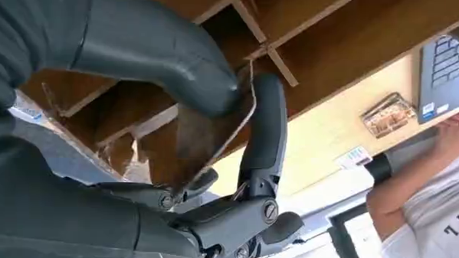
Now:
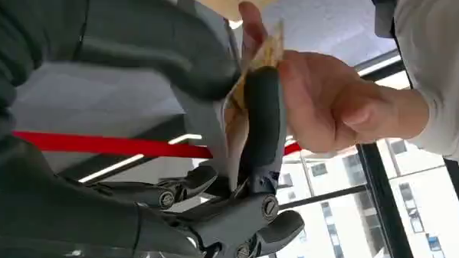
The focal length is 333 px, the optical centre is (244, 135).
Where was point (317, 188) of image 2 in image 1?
out of view
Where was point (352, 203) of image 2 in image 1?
out of view
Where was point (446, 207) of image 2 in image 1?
out of view
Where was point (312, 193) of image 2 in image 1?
out of view
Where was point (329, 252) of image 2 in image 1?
out of view
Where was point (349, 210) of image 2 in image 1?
out of view
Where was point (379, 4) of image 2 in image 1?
[378, 177]
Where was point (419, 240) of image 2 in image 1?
out of view
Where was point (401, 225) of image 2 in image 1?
out of view
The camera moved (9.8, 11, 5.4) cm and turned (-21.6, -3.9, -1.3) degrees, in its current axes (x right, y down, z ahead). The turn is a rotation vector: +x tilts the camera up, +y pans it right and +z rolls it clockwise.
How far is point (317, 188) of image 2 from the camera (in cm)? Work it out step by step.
Same point in image 1: out of view, so can't triangulate
Estimated depth: about 369.8 cm
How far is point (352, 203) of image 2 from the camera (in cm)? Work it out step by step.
Same point in image 1: out of view, so can't triangulate
Estimated depth: about 344.1 cm
